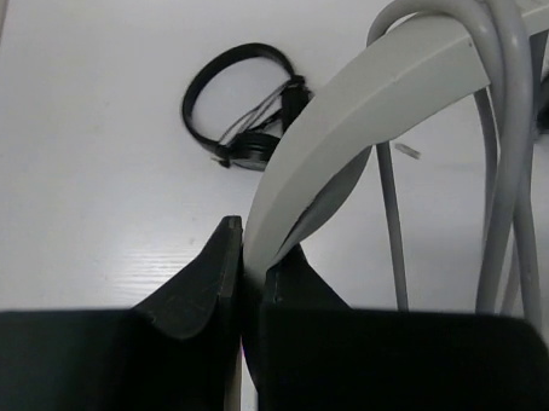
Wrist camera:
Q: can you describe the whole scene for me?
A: a dark gripper is over a plain white surface, with a curved pale grey piece between its fingers and grey cable looped around it. a pair of black headphones lies on the surface further back. there's also a small greyish bit lying to the right of the headphones.
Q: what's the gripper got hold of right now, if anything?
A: it looks like it's holding a curved, pale grey plastic piece between its dark fingers.
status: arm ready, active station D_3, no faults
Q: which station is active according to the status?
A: the active station is D_3.
Q: What is the true 3D distance from the point at (61, 227) to the point at (363, 57)?
A: Roughly 57.2 centimeters.
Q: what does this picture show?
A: it shows a gripper with a curved pale piece wrapped in grey cable, above a white surface with black headphones on it.
Q: How distant is the wide headband at (376, 114) from the point at (518, 71)?
A: Roughly 2.3 centimeters.
